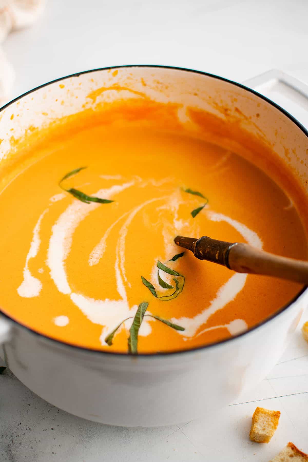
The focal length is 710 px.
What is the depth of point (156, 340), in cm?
45.4
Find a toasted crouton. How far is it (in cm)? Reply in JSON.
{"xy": [263, 424], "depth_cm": 41.7}
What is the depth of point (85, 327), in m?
0.467
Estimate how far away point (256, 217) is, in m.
0.538
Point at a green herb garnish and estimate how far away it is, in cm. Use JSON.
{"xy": [79, 192], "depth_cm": 56.2}
